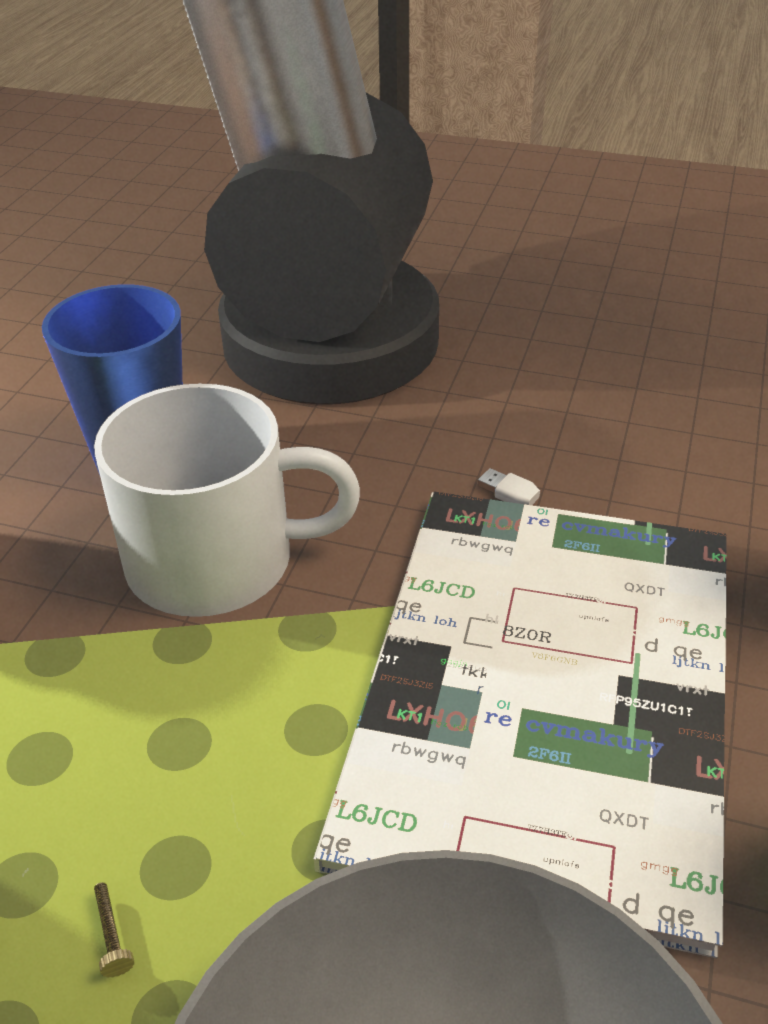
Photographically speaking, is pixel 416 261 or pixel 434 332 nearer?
pixel 434 332

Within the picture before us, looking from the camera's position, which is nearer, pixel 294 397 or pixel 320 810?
pixel 320 810

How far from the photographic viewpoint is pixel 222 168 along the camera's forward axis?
898 millimetres

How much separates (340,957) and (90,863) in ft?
0.367

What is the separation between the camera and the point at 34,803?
1.445 feet

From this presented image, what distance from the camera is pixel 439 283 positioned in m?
0.751

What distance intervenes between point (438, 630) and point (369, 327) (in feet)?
0.736

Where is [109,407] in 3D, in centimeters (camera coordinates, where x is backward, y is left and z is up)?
(-54.4, 13.8, 5.3)

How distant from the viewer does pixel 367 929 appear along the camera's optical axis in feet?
1.227

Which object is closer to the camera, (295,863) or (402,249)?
(295,863)

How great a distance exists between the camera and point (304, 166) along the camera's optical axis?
0.562 m

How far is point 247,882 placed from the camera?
1.354 feet

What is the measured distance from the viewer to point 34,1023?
14.73 inches

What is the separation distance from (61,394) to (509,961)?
1.429 ft

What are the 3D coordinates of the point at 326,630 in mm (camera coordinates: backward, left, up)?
(-509, 27, -56)

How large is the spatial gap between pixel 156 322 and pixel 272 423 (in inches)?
4.55

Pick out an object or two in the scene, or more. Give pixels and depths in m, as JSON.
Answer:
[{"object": "USB stick", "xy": [509, 487], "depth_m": 0.572}, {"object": "book", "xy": [552, 710], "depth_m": 0.460}]

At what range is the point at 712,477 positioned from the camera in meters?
0.589
